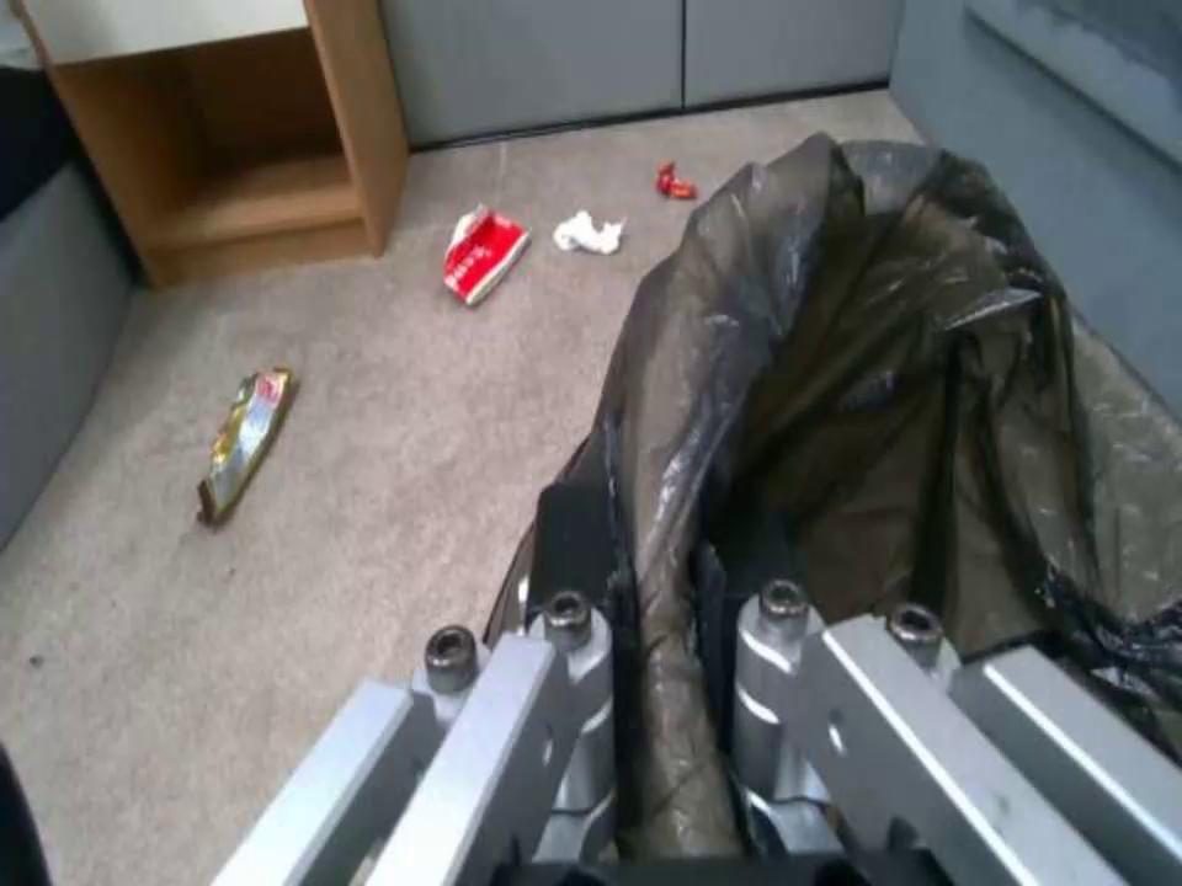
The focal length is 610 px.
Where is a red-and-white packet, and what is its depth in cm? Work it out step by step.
Pixel: (484, 252)
Opposite edges: (448, 289), (506, 217)
Size in pixels = sqrt((506 - 448)**2 + (289 - 217)**2) = 92 px
Actual size ~ 14.9 cm
Distance = focal length * actual size / size in pixels = 610 * 14.9 / 92 = 98.8 cm
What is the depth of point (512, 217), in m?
1.07
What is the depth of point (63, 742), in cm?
56.4
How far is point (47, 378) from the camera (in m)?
0.81
